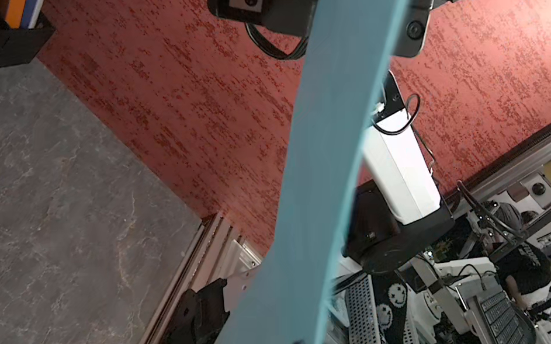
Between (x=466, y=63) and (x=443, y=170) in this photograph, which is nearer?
(x=466, y=63)

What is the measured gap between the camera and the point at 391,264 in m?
0.456

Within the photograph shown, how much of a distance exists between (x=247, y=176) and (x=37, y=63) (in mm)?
441

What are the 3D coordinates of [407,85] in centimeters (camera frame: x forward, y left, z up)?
(72.0, -25.3, 15.5)

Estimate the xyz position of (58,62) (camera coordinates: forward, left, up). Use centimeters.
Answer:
(81.1, 42.8, 20.8)

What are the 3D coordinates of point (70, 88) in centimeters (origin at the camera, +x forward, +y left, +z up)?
(81.8, 40.6, 16.0)

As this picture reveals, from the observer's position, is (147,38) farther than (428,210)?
Yes

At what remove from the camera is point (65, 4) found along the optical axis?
76.3 centimetres

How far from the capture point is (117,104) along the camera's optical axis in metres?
0.840

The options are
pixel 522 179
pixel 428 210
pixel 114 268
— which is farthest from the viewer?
pixel 522 179

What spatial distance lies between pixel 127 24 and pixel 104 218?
34.3cm

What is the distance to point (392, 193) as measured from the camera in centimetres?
40.0

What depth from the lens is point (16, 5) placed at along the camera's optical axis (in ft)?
2.007

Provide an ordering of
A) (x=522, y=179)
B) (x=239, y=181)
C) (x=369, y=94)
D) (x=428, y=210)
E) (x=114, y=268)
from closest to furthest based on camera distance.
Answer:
1. (x=369, y=94)
2. (x=428, y=210)
3. (x=114, y=268)
4. (x=522, y=179)
5. (x=239, y=181)

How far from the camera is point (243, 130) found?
82.2cm

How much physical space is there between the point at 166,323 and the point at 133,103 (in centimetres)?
41.2

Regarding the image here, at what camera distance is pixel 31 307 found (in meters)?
0.541

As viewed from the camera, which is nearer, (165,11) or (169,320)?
(169,320)

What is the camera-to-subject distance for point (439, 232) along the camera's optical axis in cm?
43.2

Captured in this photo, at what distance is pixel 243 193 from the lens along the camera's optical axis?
2.919 ft

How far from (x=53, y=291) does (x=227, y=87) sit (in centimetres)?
42.5

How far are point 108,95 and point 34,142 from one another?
0.202m

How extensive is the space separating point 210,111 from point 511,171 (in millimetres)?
606
